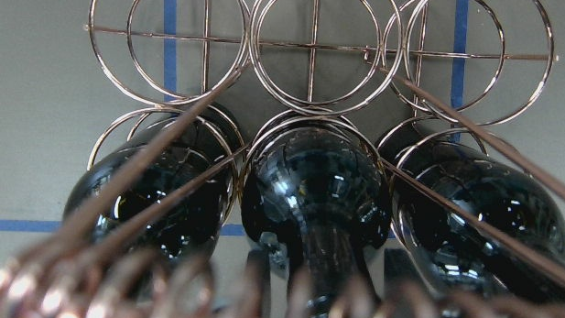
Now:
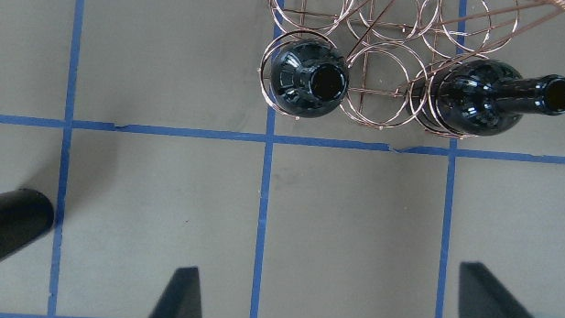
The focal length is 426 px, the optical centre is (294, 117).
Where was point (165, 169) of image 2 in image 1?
hidden
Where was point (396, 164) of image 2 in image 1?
hidden
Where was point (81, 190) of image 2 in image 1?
out of view
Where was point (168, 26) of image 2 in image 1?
[4, 72]
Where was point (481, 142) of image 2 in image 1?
hidden
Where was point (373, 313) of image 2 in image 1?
out of view
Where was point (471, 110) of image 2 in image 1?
[450, 271]
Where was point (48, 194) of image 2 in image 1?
out of view
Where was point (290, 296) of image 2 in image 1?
out of view
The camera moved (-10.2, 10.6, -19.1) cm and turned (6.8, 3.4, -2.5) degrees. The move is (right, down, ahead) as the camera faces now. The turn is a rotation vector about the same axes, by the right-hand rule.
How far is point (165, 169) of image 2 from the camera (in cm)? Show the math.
Same point in image 1: hidden, so can't triangulate
Estimated depth ~ 52.7 cm
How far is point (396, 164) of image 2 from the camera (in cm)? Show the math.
Same point in image 1: hidden, so can't triangulate
Estimated depth ~ 54.9 cm
